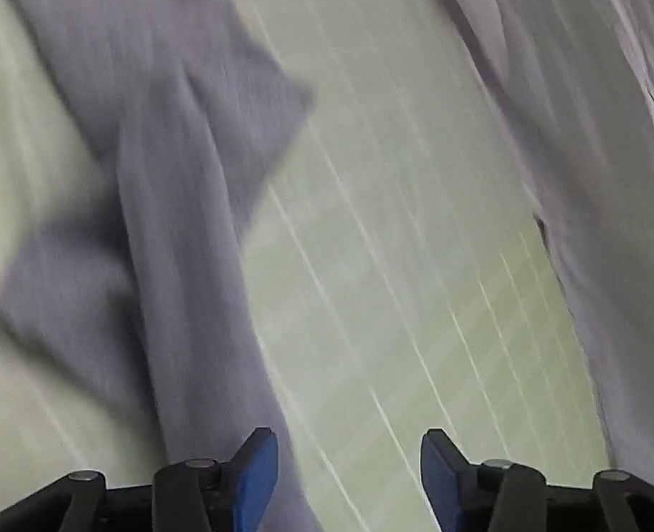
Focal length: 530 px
Out of the point at (376,281) and the point at (465,169), which is closer in? -> The point at (376,281).
How far from the camera would you say the point at (243,124) is? -> About 0.242 meters.
farther from camera: the point at (300,169) than the point at (42,267)? Answer yes or no. -> Yes.
Does the point at (341,174) appear deeper in the image than the point at (547,399)? Answer yes or no. -> No.
What's the as-the-crow-flies distance from the point at (376,281) to the point at (300,169)? -> About 0.076 meters.
Not the pixel distance, the real one: how far is the point at (42,267) from the point at (547,399)? -> About 0.402 meters.
